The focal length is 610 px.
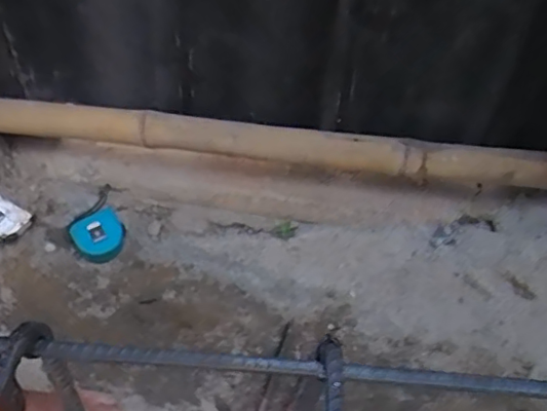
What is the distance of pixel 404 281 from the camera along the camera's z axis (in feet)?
3.122

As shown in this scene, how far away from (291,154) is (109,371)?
0.423 meters

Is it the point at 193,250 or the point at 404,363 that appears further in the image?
the point at 193,250

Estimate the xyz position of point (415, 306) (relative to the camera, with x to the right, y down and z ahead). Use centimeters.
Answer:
(21.3, 15.2, 92.5)

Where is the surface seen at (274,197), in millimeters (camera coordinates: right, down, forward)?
(2, -13, 996)

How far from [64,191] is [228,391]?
16.83 inches

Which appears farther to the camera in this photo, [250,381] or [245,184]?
[245,184]

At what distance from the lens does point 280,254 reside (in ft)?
3.166

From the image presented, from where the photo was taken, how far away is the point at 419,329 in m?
0.894

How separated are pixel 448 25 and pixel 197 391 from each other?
2.034 ft

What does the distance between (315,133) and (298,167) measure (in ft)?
0.360

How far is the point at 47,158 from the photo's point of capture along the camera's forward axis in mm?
1030

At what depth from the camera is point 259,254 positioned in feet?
3.176

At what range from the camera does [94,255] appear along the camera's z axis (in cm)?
94.8

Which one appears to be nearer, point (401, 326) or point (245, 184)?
point (401, 326)

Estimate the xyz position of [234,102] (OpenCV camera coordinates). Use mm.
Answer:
(-60, -160, 944)

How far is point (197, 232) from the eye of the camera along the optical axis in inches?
39.05

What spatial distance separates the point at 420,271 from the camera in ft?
3.094

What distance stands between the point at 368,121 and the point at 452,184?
172 millimetres

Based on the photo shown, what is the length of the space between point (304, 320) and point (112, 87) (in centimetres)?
46.3

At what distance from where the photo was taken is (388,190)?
1.012 m
